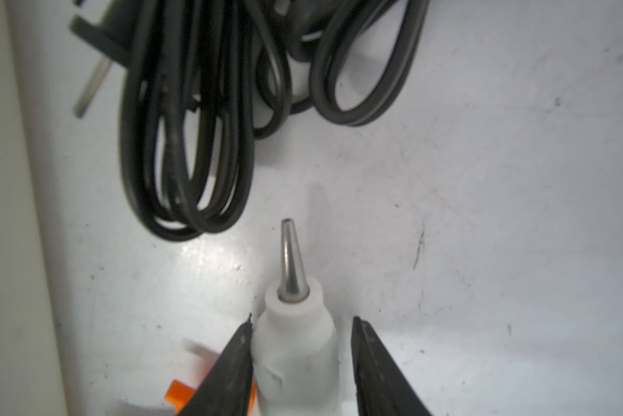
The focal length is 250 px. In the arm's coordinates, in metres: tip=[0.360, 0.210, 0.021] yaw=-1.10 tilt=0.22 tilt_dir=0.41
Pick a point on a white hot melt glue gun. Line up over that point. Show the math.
White hot melt glue gun: pixel (298, 356)
Spot straight below the gripper: (306, 336)
Error right in the picture ~ -0.003 m
Error up in the picture ~ 0.008 m (as if seen from straight overhead; perspective puts the point's pixel below the landing spot)
Picture right, in the arm's axes = (cos(yaw), sin(yaw)) = (cos(-1.10), sin(-1.10)) = (0.454, -0.891)
Picture up, in the arm's axes = (-sin(yaw), cos(yaw)) = (0.891, 0.454)
Move = error right * picture right + error up * picture up = -0.003 * (0.454, -0.891) + 0.008 * (0.891, 0.454) = (0.006, 0.006) m
Target = tip + move = (0.360, 0.210) + (0.006, 0.006) = (0.366, 0.216) m
Distance to move = sqrt(0.006**2 + 0.006**2) = 0.008 m
Lined up to begin with (within 0.02 m)? 0.008 < 0.02, so yes
